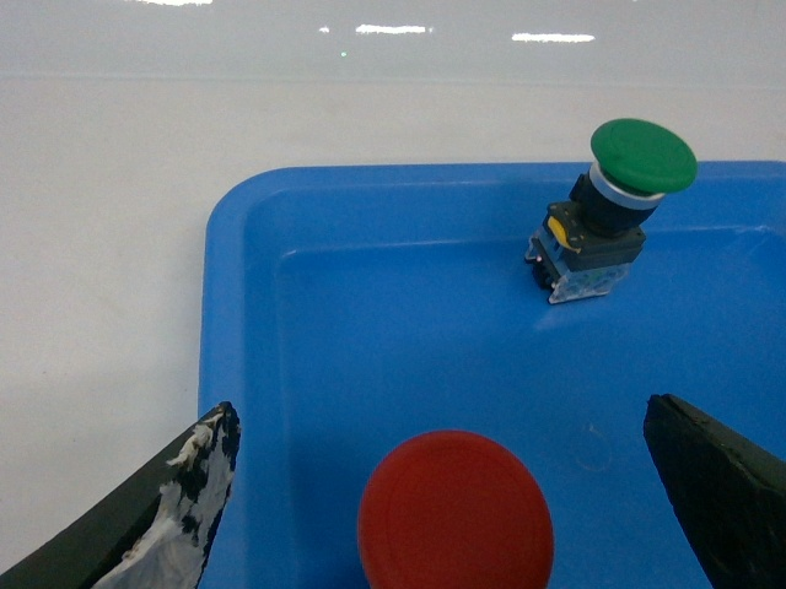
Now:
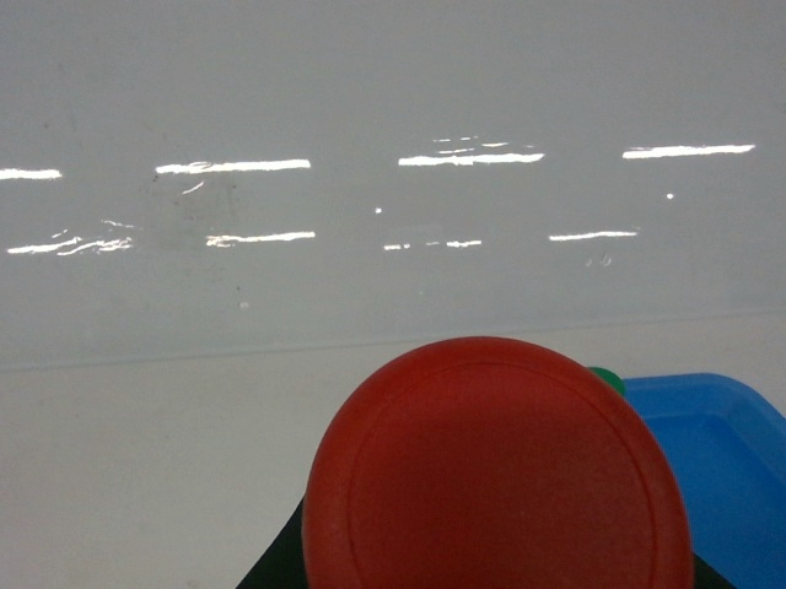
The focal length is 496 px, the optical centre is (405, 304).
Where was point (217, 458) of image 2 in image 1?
out of view
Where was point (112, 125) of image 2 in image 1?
out of view
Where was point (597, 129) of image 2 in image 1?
out of view
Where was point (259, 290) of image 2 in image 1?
out of view
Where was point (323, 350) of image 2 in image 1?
[102, 70]
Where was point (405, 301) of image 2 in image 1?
out of view
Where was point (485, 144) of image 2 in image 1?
out of view
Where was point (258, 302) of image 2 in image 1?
out of view
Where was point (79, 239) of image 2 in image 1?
out of view
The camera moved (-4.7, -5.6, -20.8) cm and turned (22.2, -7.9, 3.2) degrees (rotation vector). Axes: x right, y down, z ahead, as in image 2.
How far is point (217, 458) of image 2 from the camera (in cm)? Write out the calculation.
Match in image 1: out of view, so can't triangulate
Depth ~ 41.5 cm
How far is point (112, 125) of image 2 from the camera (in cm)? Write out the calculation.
Match in image 1: out of view, so can't triangulate
Depth ~ 47.9 cm
